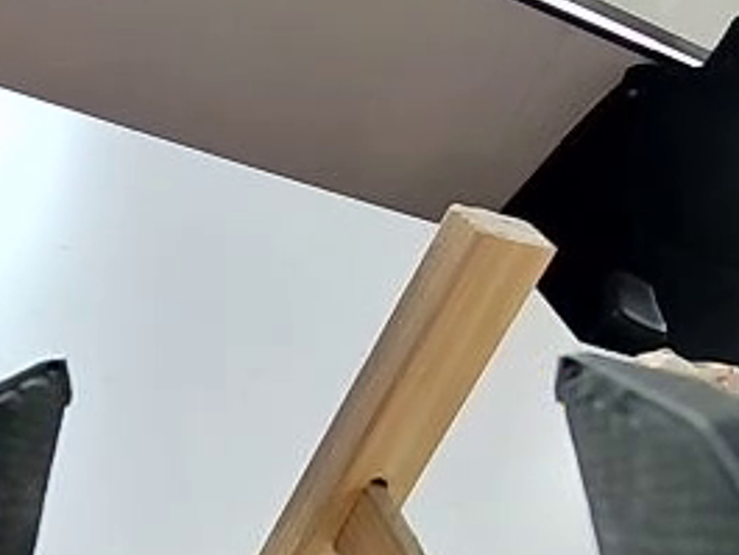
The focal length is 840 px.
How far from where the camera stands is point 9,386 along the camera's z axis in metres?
0.085

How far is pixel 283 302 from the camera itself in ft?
1.756

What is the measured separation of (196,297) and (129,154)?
185 mm

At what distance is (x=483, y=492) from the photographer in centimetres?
44.2

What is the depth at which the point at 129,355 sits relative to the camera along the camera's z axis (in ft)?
1.446

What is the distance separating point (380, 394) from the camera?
0.714ft

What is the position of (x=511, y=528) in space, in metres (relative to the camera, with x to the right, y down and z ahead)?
(0.072, 0.127, 0.423)

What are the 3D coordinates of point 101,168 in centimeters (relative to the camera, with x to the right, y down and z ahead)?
(-19.3, -7.8, 60.9)

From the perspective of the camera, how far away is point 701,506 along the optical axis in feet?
0.234

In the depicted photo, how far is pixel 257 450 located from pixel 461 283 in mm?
237

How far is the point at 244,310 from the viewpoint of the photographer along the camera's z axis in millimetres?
513

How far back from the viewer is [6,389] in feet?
0.277

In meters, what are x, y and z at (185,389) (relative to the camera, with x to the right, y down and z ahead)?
(-0.096, 0.058, 0.433)

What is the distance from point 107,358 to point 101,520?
11.0 cm

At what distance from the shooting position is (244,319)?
50.4 cm
